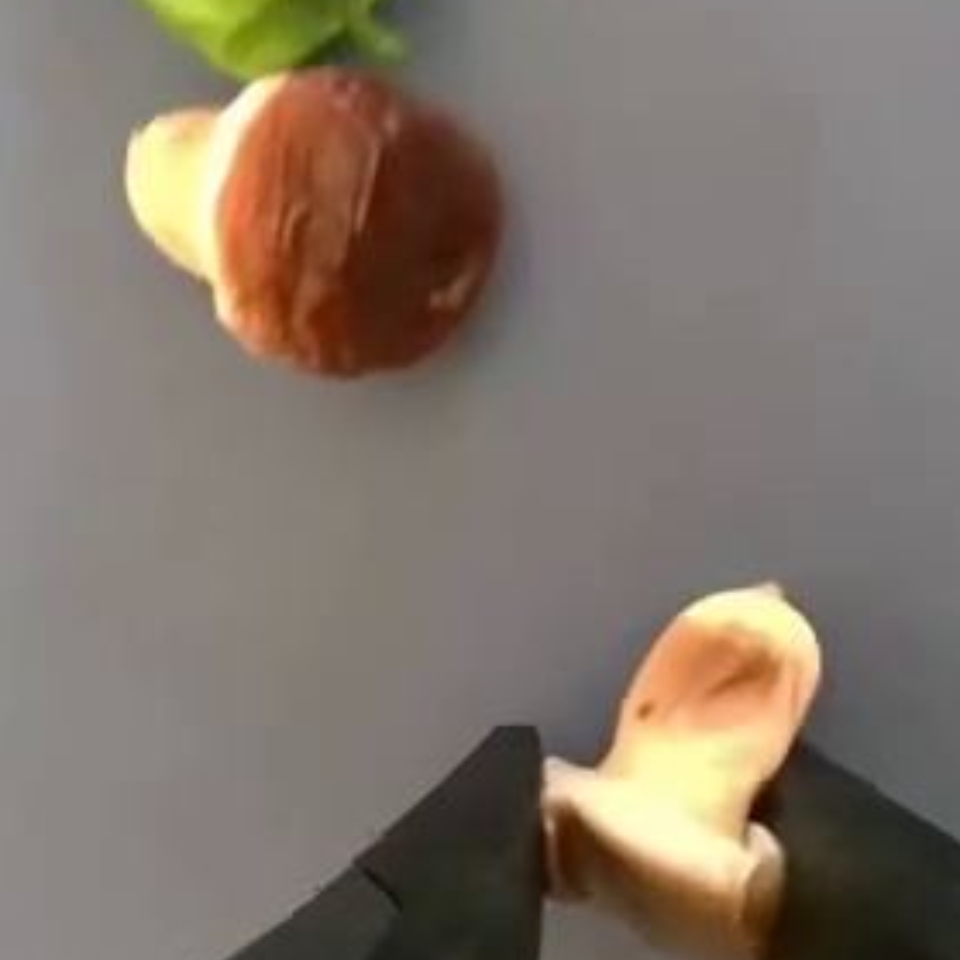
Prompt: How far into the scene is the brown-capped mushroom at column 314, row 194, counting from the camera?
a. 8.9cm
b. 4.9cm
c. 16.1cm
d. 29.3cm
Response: a

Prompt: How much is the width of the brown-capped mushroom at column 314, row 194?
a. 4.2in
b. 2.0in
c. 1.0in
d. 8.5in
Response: c

